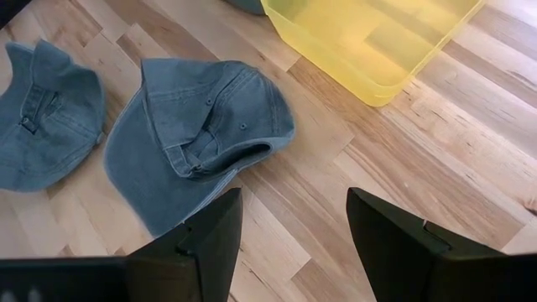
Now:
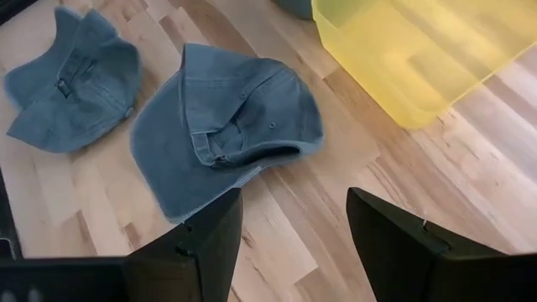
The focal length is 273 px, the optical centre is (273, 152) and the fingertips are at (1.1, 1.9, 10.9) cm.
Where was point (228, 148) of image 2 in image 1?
[204, 156]
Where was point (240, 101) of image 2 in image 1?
[208, 108]
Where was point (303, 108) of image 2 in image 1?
[271, 104]
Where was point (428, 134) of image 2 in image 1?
[396, 108]
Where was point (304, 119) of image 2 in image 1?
[273, 114]
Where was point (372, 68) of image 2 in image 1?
[329, 52]
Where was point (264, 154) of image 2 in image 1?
[239, 156]
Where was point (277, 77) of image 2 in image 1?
[240, 78]
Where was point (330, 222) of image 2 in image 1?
[317, 213]
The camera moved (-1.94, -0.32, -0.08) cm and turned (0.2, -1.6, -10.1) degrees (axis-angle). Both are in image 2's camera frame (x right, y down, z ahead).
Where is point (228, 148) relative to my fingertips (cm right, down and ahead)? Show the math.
In image 1: (204, 156)
Lens distortion: small
Without the rotation = (204, 156) rotated by (-0.2, 1.6, 10.1) degrees = (212, 146)
Disparity in x = 212 − 228 = -16 px
Pixels from centre = 212 − 273 = -61 px
Depth = (focal length × move right − pixels from centre × move ahead) / disparity = (273 × (-1.94) − (-61) × (-0.08)) / (-16) = (-529.62 − 4.88) / (-16) = -534.5 / (-16) = 33.4 cm
Right of the camera = (x − centre x) × depth / focal length = (228 − 273) × 33.4 / 273 = -5.5 cm
Down from the camera = (y − centre y) × depth / focal length = (148 − 152) × 33.4 / 273 = -0.5 cm
From the fingertips = (right, down, depth) − fingertips = (-5.5, -0.5, 33.4) − (1.1, 1.9, 10.9) = (-6.6, -2.4, 22.5) cm
Would closing now pinch that exact spot? no
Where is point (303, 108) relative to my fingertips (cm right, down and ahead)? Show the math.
In image 1: (271, 104)
Lens distortion: small
Without the rotation = (271, 104) rotated by (-0.2, 1.6, 10.1) degrees = (287, 106)
Disparity in x = 287 − 303 = -16 px
Pixels from centre = 287 − 273 = 14 px
Depth = (focal length × move right − pixels from centre × move ahead) / disparity = (273 × (-1.94) − 14 × (-0.08)) / (-16) = (-529.62 − (-1.12)) / (-16) = -528.5 / (-16) = 33.0 cm
Right of the camera = (x − centre x) × depth / focal length = (303 − 273) × 33.0 / 273 = 3.6 cm
Down from the camera = (y − centre y) × depth / focal length = (108 − 152) × 33.0 / 273 = -5.3 cm
From the fingertips = (right, down, depth) − fingertips = (3.6, -5.3, 33.0) − (1.1, 1.9, 10.9) = (2.5, -7.2, 22.1) cm
Would closing now pinch that exact spot? no
